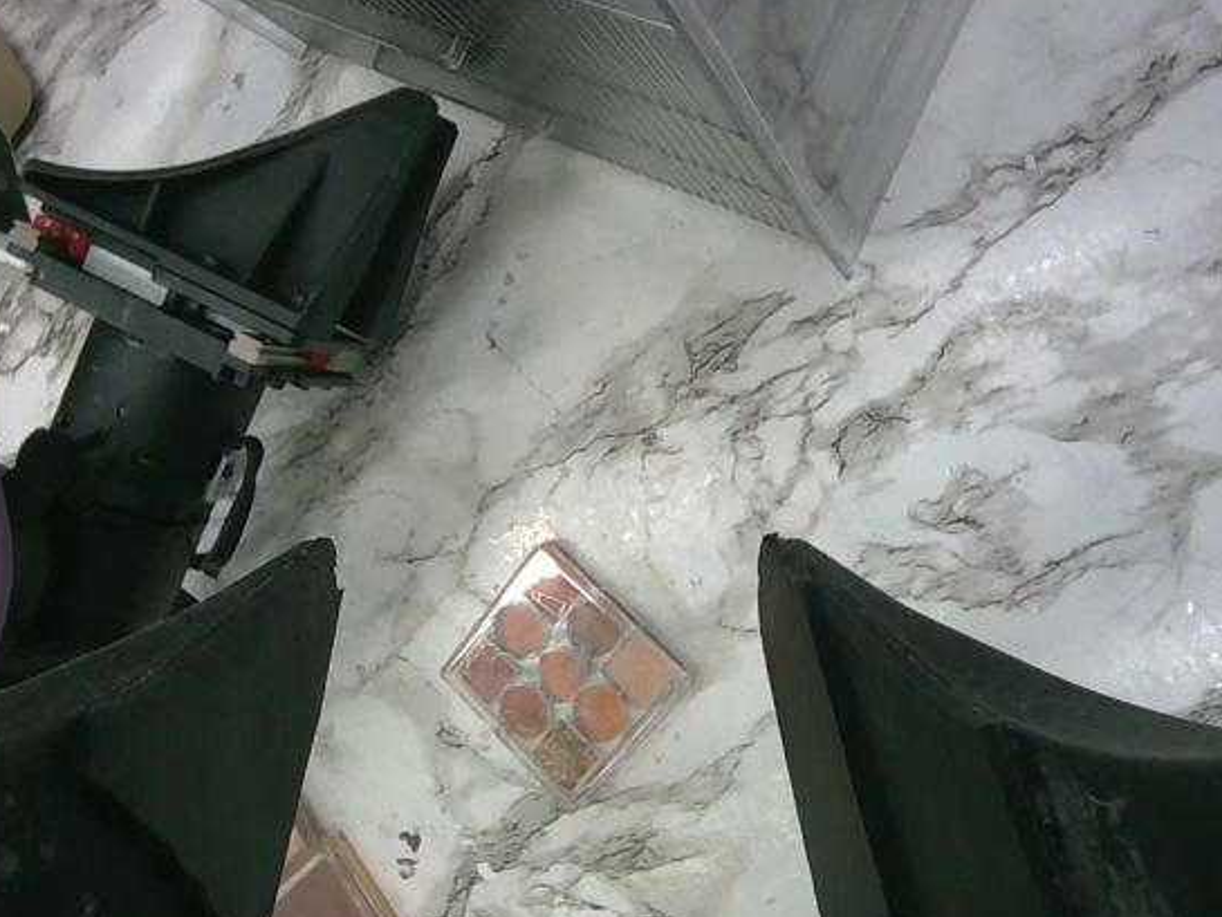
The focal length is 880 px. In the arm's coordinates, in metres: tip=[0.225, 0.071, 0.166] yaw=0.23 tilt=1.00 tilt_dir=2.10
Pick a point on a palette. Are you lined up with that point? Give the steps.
Palette: pixel (561, 669)
Where the gripper would land if lowered straight down: (768, 534)
Error right in the image: about -0.074 m
Error up in the image: about -0.047 m
Image right, in the arm's axes = (cos(yaw), sin(yaw)) = (cos(0.23), sin(0.23)) = (0.974, 0.228)
Image up, in the arm's axes = (-sin(yaw), cos(yaw)) = (-0.228, 0.974)
Move = error right * image right + error up * image up = -0.074 * (0.974, 0.228) + (-0.047) * (-0.228, 0.974) = (-0.061, -0.063) m
Target = tip + move = (0.225, 0.071) + (-0.061, -0.063) = (0.164, 0.008) m
Length of the move = sqrt((-0.061)^2 + (-0.063)^2) = 0.088 m
Lined up (within 0.02 m)? 0.088 >= 0.02, so no
